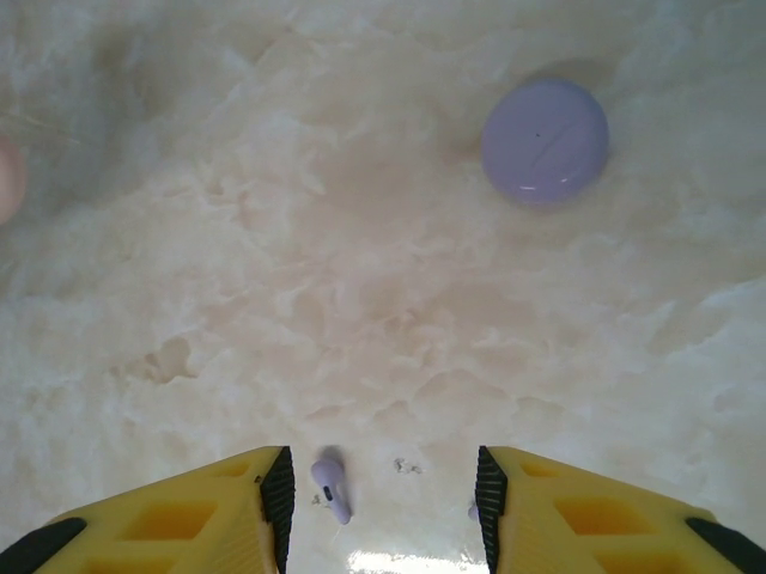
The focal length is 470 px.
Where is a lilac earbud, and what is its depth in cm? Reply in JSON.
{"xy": [332, 484], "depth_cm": 23.1}
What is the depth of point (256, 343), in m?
0.263
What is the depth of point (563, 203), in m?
0.197
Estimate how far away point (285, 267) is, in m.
0.256
